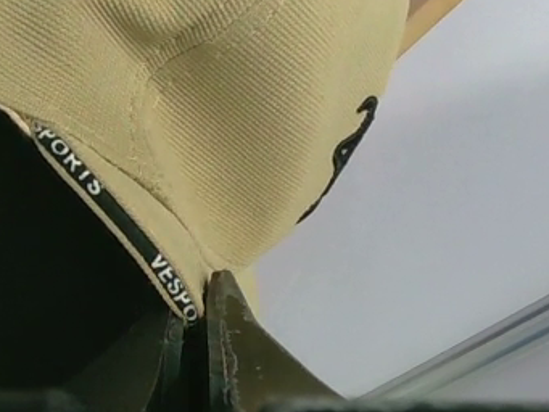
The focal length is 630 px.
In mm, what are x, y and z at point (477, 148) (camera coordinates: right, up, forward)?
(185, 53, 607)

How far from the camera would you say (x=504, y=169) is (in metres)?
0.617

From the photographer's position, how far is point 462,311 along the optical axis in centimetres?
72.2

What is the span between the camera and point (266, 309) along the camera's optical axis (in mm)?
749

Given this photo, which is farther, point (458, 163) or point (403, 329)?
point (403, 329)

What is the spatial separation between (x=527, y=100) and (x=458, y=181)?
97 mm

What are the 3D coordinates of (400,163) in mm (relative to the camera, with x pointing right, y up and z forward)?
(118, 41, 622)

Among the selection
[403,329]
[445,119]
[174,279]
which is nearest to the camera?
[174,279]

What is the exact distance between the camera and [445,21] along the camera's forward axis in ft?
1.781

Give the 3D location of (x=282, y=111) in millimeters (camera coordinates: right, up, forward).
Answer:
(1, 21, 140)

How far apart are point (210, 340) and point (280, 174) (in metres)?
0.057

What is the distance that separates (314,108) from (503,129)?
49.2 centimetres

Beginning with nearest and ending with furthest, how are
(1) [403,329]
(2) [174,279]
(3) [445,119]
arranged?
1. (2) [174,279]
2. (3) [445,119]
3. (1) [403,329]

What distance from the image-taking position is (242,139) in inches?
5.45

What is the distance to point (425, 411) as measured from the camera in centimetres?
3.5

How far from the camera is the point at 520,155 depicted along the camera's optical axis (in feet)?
1.994

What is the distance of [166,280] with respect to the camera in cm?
11.1

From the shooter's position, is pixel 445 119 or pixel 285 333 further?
pixel 285 333

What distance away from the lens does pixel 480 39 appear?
54.9 centimetres

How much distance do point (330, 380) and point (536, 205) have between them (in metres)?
0.334

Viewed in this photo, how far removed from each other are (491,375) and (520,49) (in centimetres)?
36.2

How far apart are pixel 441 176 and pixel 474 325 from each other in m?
0.204
